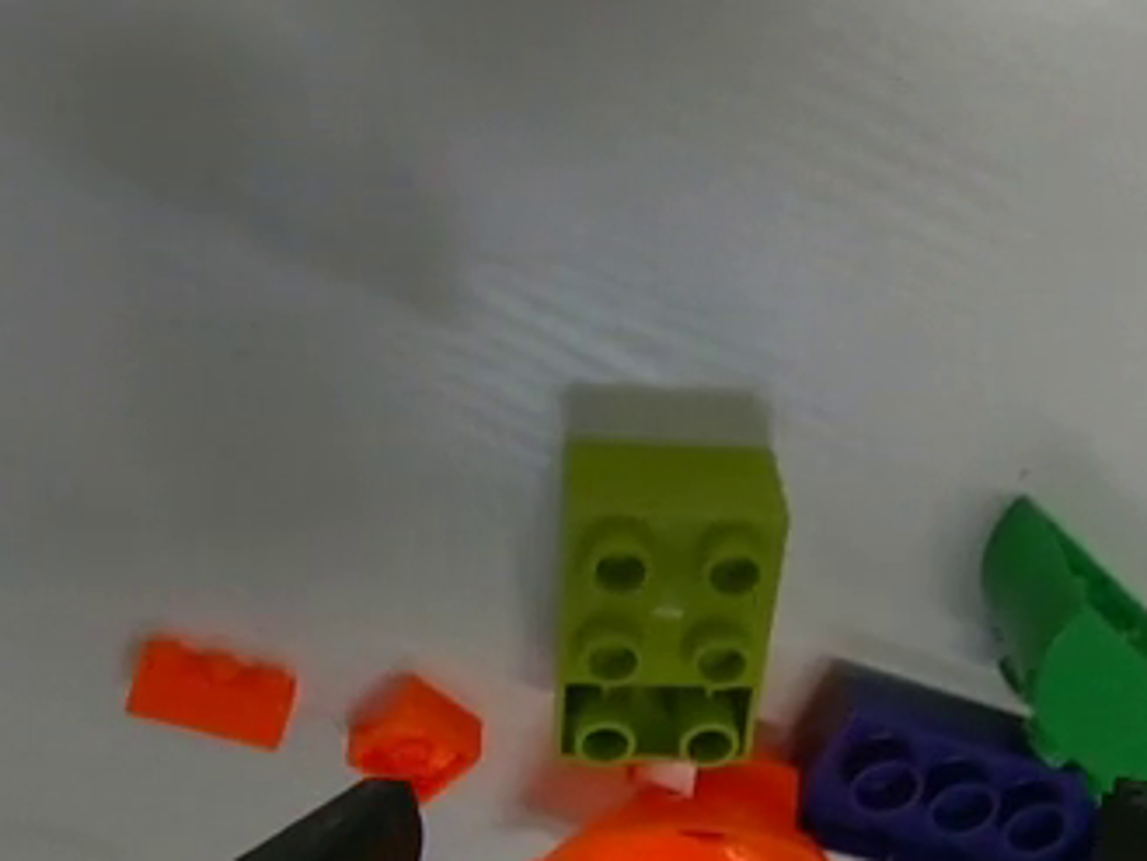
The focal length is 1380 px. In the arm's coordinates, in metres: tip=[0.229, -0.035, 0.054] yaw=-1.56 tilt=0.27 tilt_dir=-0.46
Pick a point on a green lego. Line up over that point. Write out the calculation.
Green lego: pixel (1113, 688)
Where the gripper would land: (705, 533)
Offset right in the image ≈ 0.060 m
Offset up in the image ≈ -0.025 m
Image right, in the arm's axes = (cos(yaw), sin(yaw)) = (cos(-1.56), sin(-1.56)) = (0.011, -1.000)
Image up, in the arm's axes = (-sin(yaw), cos(yaw)) = (1.000, 0.011)
Move = offset right × image right + offset up × image up = 0.060 × (0.011, -1.000) + (-0.025) × (1.000, 0.011) = (-0.024, -0.060) m
Goal = tip + move = (0.229, -0.035) + (-0.024, -0.060) = (0.205, -0.095) m
Distance to move = √((-0.024)² + (-0.060)²) = 0.065 m
Lined up before moving (within 0.02 m)? 0.065 ≥ 0.02, so no
